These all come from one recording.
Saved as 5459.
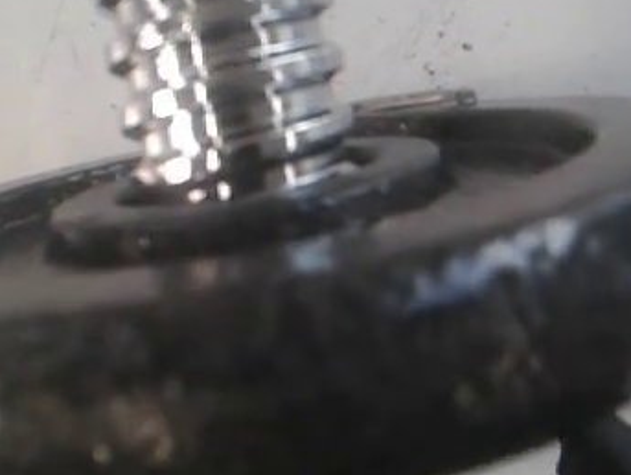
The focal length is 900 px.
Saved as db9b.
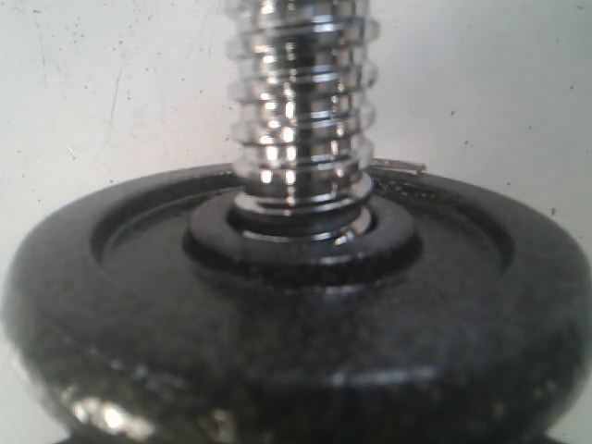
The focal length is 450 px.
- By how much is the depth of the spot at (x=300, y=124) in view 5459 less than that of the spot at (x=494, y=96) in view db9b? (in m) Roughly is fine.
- 0.05m
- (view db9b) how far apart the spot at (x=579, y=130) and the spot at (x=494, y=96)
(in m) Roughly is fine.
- 0.03m
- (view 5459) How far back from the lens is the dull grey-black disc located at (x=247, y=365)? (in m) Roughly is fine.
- 0.05m
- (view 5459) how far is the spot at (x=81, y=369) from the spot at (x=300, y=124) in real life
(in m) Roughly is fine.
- 0.04m
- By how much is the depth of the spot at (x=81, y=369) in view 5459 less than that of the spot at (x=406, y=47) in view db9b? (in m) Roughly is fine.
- 0.08m
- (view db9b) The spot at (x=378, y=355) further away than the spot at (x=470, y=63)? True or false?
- False
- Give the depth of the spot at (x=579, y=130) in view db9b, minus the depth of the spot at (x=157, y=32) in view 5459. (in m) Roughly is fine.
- 0.05m
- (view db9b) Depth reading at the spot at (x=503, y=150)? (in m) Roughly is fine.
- 0.14m
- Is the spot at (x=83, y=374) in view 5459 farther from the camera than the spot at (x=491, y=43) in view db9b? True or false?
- False
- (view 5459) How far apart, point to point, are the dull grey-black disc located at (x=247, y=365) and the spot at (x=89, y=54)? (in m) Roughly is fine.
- 0.09m
